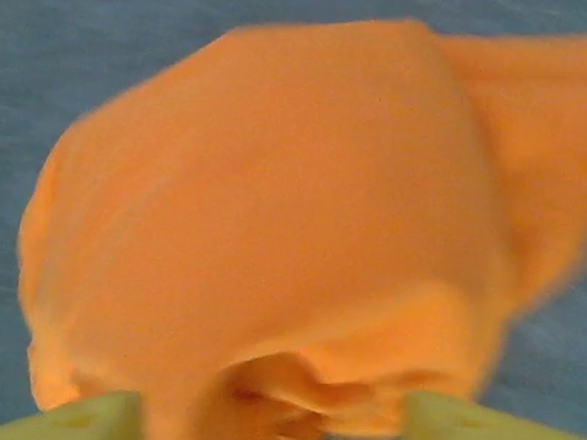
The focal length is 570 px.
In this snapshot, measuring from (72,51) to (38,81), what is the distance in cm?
3.8

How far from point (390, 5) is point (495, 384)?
244 millimetres

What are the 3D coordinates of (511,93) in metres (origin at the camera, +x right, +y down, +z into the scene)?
(0.103, -0.060, 0.269)

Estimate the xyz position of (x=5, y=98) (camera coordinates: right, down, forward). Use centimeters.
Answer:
(-24.3, -10.2, 46.0)

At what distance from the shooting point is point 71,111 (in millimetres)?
433

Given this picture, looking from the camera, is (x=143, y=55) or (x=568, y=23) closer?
(x=568, y=23)

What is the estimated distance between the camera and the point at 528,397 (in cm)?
28.4

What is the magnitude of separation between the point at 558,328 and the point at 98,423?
26.7 cm

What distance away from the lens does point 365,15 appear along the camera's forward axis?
377mm

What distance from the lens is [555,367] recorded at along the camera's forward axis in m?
0.285

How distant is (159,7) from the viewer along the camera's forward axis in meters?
0.436

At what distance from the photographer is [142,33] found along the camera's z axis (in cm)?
43.4

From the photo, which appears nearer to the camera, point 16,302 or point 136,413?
point 136,413

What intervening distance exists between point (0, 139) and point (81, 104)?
0.259ft

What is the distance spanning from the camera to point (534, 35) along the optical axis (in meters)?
0.337

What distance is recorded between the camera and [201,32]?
41.6 cm

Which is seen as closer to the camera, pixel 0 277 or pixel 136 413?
pixel 136 413

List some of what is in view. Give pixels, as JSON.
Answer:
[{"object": "orange shorts", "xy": [296, 211]}]
